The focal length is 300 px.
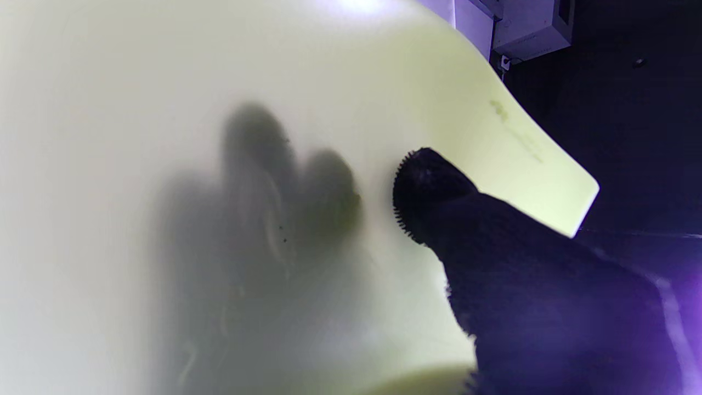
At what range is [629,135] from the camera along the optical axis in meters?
1.811

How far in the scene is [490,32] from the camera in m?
1.975

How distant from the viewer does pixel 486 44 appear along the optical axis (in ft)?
6.436

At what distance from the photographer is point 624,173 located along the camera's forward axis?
5.830 ft

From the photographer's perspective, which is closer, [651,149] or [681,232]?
[681,232]

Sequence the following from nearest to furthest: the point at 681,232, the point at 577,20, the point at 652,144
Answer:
the point at 681,232
the point at 652,144
the point at 577,20

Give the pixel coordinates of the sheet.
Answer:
(164,109)

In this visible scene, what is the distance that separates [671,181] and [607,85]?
758mm

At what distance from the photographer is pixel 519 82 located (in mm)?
2156

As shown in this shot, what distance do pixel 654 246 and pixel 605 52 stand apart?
1350mm

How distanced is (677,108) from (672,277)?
3.187 ft

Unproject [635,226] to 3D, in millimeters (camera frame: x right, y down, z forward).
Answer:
(1647, 144, 1666)

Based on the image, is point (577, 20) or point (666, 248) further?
point (577, 20)

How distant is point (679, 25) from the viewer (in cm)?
175.8

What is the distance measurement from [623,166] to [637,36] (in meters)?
0.894

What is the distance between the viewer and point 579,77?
2.120 m

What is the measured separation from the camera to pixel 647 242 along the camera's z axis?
160.4 centimetres

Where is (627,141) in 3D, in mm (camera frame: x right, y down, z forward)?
(1740, -365, 1812)
